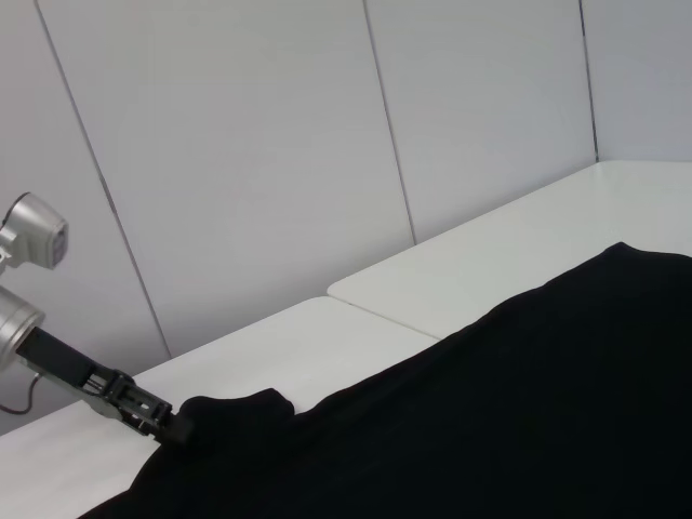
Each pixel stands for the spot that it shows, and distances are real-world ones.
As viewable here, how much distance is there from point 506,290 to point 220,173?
0.38 m

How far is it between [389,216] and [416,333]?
0.30 m

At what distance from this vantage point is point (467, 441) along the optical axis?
498 mm

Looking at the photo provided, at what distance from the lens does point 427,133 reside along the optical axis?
961 mm

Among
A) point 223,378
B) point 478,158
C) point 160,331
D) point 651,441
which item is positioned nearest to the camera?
point 651,441

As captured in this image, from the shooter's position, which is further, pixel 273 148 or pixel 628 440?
pixel 273 148

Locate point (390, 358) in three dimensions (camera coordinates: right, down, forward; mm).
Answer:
(39, 97, 654)

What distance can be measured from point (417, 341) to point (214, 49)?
0.43 meters

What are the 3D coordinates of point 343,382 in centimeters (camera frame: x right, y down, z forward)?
(-0.9, 11.8, 63.5)

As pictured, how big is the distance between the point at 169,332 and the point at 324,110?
357 mm

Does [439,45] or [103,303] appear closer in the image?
[103,303]

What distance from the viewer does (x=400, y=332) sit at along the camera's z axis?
0.70 meters

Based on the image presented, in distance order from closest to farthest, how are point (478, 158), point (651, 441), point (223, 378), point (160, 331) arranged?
point (651, 441)
point (223, 378)
point (160, 331)
point (478, 158)

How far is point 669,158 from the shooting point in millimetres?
1012

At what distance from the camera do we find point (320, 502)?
473 mm

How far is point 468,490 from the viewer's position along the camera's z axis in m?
0.45

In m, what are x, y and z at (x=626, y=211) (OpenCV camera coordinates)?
(0.363, -0.066, 0.873)

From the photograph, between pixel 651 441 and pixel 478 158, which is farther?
pixel 478 158

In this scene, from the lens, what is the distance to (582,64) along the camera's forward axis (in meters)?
1.06

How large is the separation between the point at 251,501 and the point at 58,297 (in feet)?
1.38

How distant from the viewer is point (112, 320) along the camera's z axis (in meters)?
0.81

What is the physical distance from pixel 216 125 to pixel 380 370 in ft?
1.26

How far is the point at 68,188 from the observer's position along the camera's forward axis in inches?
30.06
